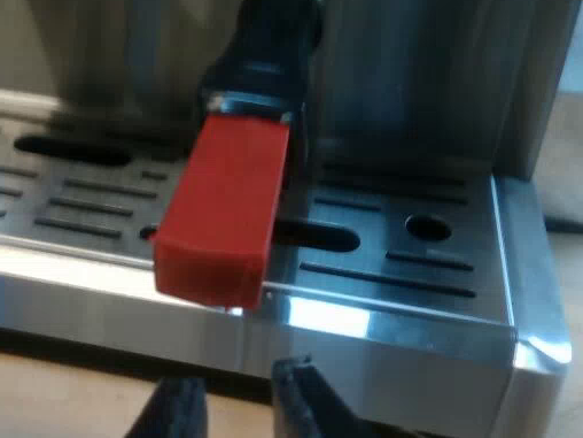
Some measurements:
Could you tell me the width of the red block? Report lengths in centimeters. Reply in plain English. I'd estimate 2.0 cm.
Of the espresso machine and the red block, which is a longer way from the camera? Reply in plain English. It's the espresso machine.
